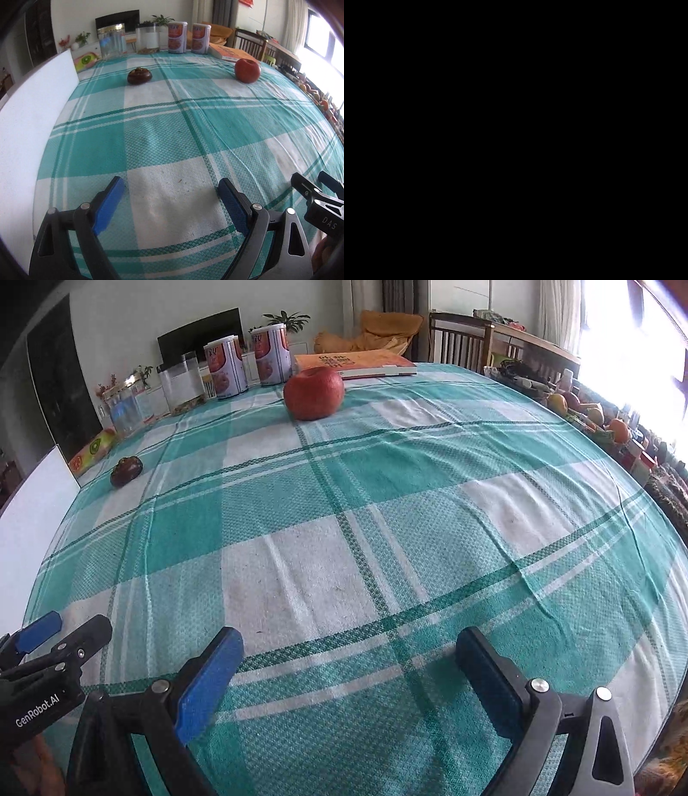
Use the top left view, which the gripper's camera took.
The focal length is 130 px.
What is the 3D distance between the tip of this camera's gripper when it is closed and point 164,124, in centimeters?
6.7

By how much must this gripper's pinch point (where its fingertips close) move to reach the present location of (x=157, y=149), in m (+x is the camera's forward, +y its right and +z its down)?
(0.009, -0.013, -0.027)

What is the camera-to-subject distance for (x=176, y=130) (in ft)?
0.518

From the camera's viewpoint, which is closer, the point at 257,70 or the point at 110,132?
the point at 110,132

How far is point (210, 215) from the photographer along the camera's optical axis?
97mm

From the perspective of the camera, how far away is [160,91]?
21.1 centimetres

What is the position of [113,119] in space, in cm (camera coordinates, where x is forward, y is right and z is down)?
(16.9, -7.9, -3.2)

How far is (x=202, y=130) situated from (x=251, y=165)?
72mm

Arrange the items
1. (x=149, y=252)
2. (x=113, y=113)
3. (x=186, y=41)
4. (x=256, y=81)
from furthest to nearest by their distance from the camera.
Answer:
(x=186, y=41) → (x=256, y=81) → (x=113, y=113) → (x=149, y=252)

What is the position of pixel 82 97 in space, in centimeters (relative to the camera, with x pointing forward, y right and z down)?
(21.1, -17.4, -9.0)

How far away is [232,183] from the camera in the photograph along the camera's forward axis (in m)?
0.115

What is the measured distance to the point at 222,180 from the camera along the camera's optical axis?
4.13 inches

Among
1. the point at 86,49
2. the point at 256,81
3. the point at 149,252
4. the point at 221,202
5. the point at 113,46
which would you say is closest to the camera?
the point at 149,252

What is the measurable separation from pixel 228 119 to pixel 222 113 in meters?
0.014

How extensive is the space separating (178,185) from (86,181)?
0.313 ft

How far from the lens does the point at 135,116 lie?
0.171m

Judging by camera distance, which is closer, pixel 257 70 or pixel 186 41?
pixel 257 70

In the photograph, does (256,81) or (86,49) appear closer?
(256,81)

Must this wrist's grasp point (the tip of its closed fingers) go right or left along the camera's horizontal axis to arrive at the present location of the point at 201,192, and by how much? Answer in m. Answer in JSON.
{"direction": "right", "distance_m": 0.028}

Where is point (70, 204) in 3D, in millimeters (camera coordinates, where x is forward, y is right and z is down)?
(95, -101, 63)

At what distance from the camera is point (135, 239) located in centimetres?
8.4

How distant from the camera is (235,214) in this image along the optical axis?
74mm

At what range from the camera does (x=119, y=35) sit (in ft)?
0.949

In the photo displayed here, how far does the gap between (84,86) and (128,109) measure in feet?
0.564

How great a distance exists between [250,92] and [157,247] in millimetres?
302

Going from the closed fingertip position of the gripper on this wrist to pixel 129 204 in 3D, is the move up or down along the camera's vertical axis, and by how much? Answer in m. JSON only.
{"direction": "down", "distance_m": 0.019}

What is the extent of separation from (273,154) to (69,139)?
27.8 centimetres
